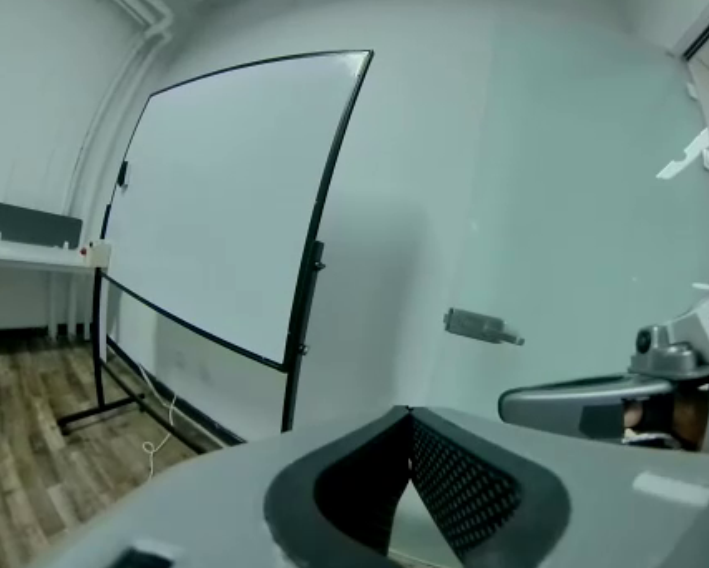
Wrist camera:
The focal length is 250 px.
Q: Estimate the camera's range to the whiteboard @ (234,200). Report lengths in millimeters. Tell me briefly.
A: The distance between the lens and the whiteboard @ (234,200) is 680 millimeters.
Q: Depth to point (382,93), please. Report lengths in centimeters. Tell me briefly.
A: The range from the camera to point (382,93) is 98.6 centimeters.
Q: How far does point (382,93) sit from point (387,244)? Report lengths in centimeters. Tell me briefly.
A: The actual distance between point (387,244) and point (382,93) is close to 71.7 centimeters.
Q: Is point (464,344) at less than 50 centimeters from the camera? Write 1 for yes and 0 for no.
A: 0
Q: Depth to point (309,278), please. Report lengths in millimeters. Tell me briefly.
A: Point (309,278) is at a depth of 581 millimeters.
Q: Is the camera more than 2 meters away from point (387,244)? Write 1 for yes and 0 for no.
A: 0
